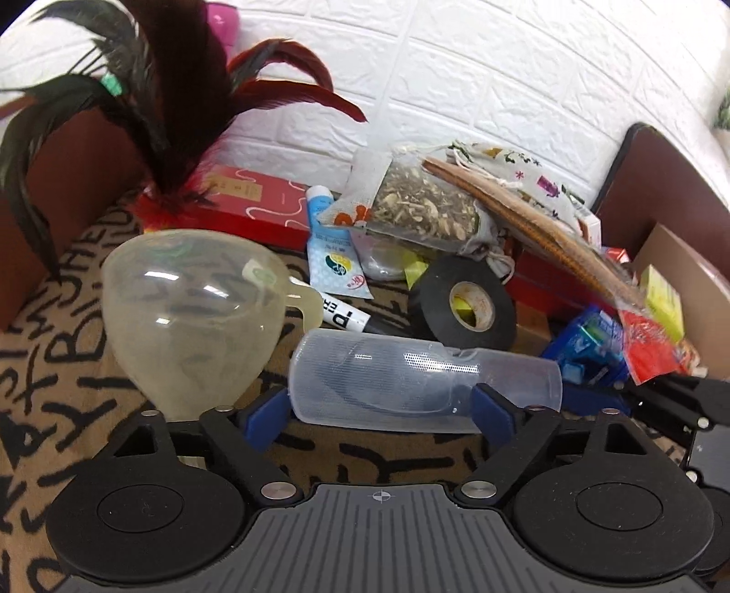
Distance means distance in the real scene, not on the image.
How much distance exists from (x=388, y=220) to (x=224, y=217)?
0.393 ft

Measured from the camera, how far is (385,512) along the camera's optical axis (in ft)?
0.179

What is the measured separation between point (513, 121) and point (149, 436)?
0.429 metres

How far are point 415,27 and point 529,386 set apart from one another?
35.1 centimetres

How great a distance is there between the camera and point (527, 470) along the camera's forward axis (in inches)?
2.55

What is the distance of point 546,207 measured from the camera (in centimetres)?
27.4

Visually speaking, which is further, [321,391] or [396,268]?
[396,268]

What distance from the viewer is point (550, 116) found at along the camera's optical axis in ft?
1.071

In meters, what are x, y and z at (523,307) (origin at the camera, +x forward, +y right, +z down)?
(0.248, 0.112, -0.002)

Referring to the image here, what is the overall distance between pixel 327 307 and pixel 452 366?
8.9 cm

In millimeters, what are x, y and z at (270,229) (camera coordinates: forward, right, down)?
(241, -80, -60)

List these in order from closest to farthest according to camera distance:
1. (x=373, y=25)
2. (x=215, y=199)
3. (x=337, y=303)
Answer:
(x=337, y=303) < (x=215, y=199) < (x=373, y=25)

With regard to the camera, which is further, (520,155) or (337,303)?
(520,155)

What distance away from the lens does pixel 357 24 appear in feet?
0.848

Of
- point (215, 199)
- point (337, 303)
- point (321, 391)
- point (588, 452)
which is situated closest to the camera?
point (588, 452)

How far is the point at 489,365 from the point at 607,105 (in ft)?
1.350

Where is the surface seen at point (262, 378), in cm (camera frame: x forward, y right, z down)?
(16.7, -6.0, 3.6)

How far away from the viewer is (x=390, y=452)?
159mm

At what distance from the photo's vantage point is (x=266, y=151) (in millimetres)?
346

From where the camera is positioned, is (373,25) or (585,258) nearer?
(585,258)

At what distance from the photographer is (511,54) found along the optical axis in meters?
0.279

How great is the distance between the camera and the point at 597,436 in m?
0.072
